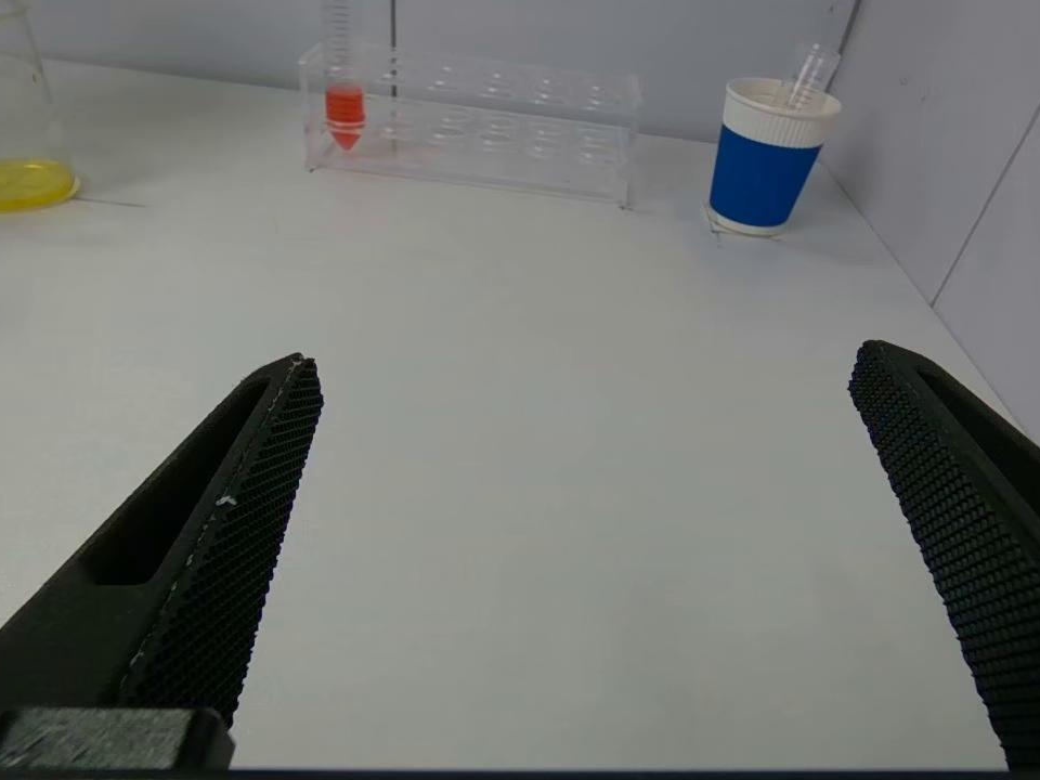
Input: If the image were mirrored left to right before planning, on which side, left or right, would the emptied test tube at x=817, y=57 appear?
Output: Left.
Input: For the emptied test tube to come early in a sideways sweep across the picture, which side should the sweep start on, right or left?
Output: Right.
Input: If this image were displayed normally, would the blue-sleeved white paper cup show up on the right or left half?
Output: Right.
